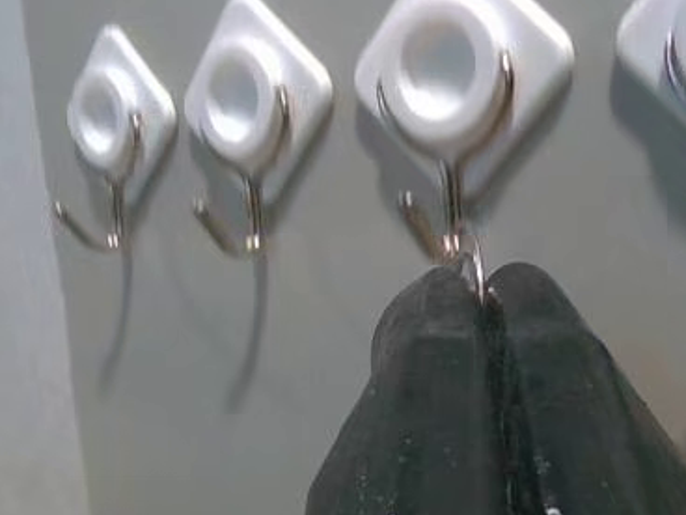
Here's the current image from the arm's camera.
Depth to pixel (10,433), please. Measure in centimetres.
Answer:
32.7 cm
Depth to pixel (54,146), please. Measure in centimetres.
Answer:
27.3 cm
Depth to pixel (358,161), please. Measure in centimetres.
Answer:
18.0 cm
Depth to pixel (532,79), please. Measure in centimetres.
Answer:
14.4 cm
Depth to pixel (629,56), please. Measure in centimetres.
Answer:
13.1 cm
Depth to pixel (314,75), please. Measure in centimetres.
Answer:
18.2 cm
